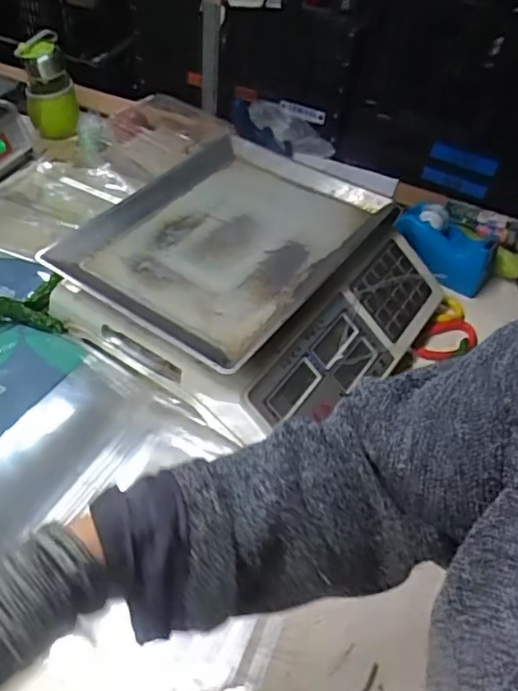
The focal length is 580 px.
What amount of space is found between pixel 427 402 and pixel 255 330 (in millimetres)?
276

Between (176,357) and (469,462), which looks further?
(176,357)

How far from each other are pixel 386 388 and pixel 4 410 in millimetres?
390

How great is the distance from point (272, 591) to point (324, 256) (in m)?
0.412

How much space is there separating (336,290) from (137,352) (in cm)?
22.7

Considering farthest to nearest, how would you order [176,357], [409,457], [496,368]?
1. [176,357]
2. [409,457]
3. [496,368]

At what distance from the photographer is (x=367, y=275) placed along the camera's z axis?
677mm

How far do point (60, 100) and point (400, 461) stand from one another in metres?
0.821

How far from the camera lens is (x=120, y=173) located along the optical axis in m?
0.900

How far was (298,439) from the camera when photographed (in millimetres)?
347

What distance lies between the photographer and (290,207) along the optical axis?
0.710 metres

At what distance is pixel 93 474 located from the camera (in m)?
0.567

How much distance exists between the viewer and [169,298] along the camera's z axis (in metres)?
0.587

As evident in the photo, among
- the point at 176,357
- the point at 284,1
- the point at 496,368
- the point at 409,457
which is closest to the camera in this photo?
the point at 496,368

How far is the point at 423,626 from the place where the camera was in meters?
0.497

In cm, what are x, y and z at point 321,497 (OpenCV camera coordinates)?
(3.5, 8.6, 32.9)

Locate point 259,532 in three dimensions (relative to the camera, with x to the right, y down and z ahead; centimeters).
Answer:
(0.0, 9.7, 30.1)

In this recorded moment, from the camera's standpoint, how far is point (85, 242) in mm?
632

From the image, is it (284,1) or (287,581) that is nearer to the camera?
(287,581)

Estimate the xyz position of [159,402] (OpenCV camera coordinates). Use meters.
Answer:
(-0.111, 0.063, 0.635)

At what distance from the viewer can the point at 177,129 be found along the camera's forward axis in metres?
0.907

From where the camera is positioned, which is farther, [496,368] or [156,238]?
[156,238]

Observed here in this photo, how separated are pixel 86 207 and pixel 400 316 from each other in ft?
1.658
